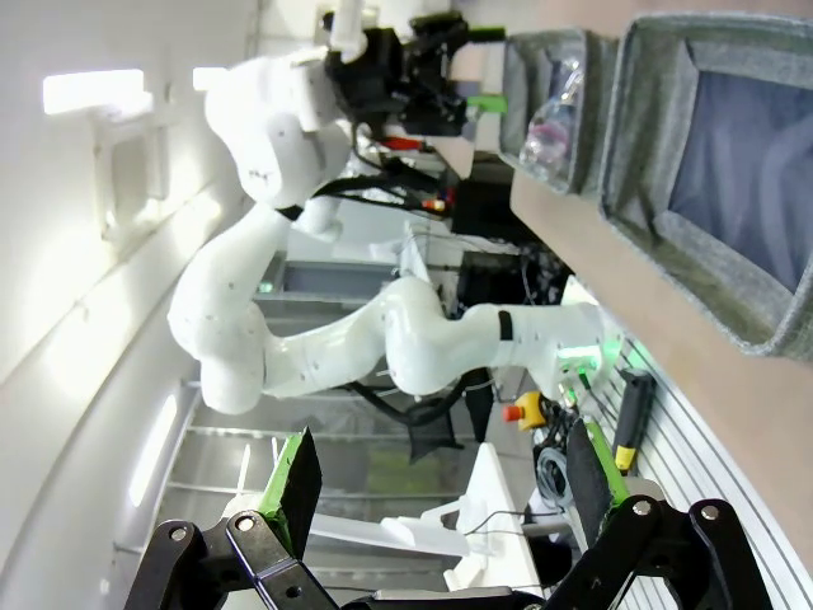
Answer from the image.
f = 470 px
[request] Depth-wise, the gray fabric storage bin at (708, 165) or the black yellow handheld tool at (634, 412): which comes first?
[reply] The gray fabric storage bin
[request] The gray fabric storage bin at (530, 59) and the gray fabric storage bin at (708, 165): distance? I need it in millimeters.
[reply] About 451 millimeters
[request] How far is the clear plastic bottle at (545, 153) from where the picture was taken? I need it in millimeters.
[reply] About 589 millimeters
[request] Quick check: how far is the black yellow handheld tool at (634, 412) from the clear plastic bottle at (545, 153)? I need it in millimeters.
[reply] About 413 millimeters
